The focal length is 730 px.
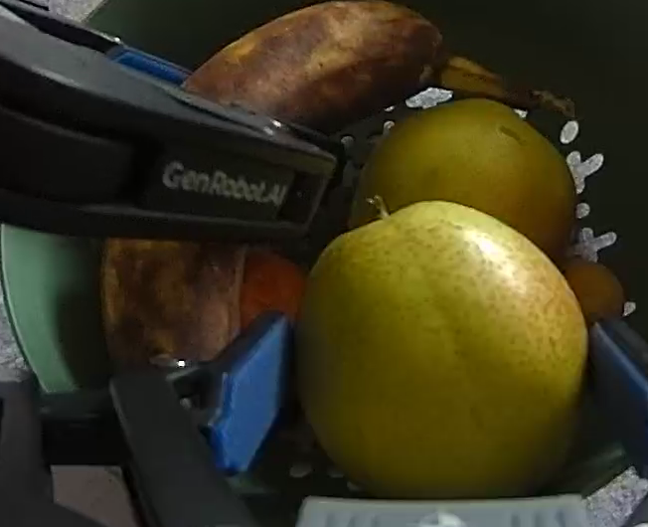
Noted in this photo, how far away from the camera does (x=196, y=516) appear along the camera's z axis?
6.8cm

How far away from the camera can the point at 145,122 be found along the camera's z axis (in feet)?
0.31

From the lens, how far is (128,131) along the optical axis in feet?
0.31

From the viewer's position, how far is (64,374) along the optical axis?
16.7 centimetres

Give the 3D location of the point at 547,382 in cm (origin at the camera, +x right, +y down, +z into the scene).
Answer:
(3.6, 2.0, 11.9)

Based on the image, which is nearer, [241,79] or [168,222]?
[168,222]

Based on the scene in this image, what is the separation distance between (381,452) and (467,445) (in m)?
0.01

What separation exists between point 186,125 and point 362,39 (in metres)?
0.11

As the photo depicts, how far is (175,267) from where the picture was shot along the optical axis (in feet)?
0.55

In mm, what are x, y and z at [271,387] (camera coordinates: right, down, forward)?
(-9, 21, 124)

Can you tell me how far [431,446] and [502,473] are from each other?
0.52 inches

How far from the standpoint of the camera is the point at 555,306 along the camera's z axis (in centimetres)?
12.4

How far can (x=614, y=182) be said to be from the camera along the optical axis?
223 millimetres

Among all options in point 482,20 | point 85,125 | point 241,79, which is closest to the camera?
point 85,125

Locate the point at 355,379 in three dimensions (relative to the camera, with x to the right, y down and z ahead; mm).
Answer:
(5, 20, 125)

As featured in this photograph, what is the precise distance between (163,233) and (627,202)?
0.16m

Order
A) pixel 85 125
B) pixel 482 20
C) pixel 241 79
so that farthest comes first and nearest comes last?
pixel 482 20, pixel 241 79, pixel 85 125

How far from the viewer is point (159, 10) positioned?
22.5 cm

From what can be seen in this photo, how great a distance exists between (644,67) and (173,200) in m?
0.15

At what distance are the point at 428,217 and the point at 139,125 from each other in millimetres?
58

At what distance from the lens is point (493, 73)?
8.41 inches

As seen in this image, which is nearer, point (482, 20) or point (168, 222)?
point (168, 222)

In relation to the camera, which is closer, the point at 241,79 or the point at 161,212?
the point at 161,212
